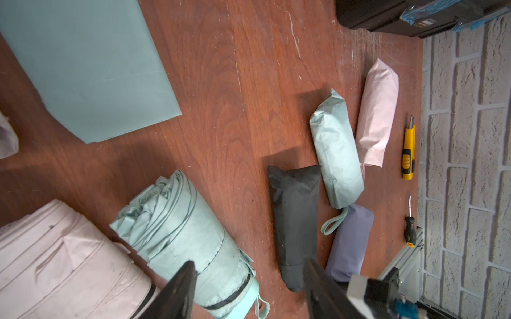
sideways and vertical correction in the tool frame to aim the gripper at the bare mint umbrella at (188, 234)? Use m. 0.051 metres to the left, 0.025 metres down.
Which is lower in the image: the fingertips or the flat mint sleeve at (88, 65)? The fingertips.
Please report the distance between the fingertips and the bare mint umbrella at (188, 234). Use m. Around 0.072 metres.
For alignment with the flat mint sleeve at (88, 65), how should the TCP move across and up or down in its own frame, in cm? 12.1 centimetres to the left, 8.9 centimetres up.
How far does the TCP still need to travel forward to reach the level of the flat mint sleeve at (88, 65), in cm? Around 8.7 centimetres.
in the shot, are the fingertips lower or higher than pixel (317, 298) Higher.
